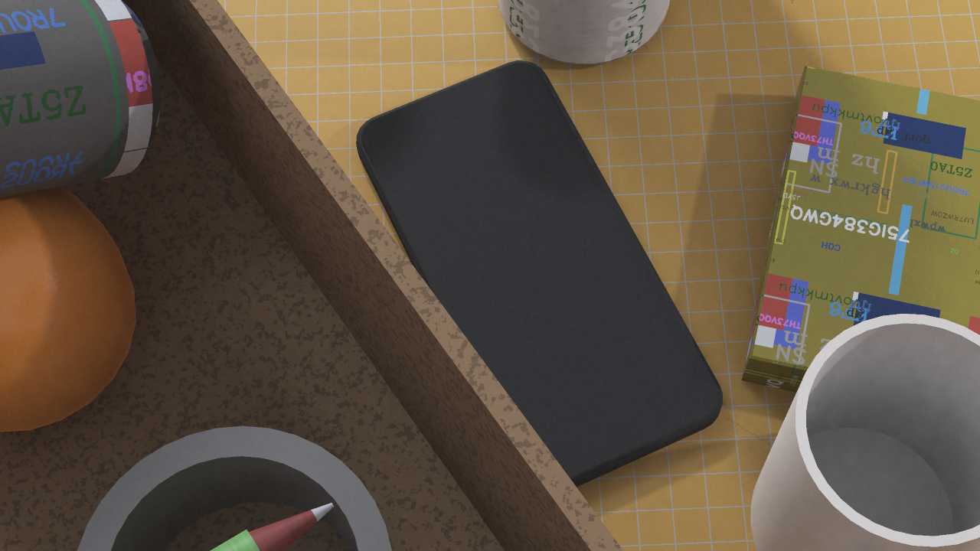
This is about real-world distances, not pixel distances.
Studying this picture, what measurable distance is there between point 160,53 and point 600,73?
16.2 centimetres

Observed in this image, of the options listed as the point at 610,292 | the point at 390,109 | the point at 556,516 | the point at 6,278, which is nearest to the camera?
the point at 556,516

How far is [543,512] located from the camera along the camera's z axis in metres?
0.46

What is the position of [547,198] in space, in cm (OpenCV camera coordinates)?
(2.0, -2.7, 59.9)

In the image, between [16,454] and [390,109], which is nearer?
[16,454]

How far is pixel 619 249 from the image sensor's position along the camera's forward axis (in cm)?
59.1

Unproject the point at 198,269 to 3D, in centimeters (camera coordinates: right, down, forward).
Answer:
(-10.3, -0.2, 59.4)

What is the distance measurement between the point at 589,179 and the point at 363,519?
0.16 m

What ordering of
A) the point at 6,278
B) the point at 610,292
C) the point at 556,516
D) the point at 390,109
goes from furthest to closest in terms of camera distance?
the point at 390,109 > the point at 610,292 > the point at 6,278 > the point at 556,516

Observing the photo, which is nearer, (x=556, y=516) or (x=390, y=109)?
(x=556, y=516)

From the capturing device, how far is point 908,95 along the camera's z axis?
0.60 m

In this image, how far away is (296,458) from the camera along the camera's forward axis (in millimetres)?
515

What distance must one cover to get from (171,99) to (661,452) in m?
0.22

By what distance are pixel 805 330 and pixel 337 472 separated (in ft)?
0.54

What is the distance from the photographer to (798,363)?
557 millimetres

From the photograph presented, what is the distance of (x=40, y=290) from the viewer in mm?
508

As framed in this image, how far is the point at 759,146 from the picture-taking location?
61.6cm

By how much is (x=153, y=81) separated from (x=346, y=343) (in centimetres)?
12.1

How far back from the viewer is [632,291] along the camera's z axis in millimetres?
584

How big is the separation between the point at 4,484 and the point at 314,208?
15.0 centimetres

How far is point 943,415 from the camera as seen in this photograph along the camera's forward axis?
1.736 ft

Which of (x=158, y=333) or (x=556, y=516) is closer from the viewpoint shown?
(x=556, y=516)

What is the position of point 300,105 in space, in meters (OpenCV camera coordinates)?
(-0.070, -0.063, 0.625)
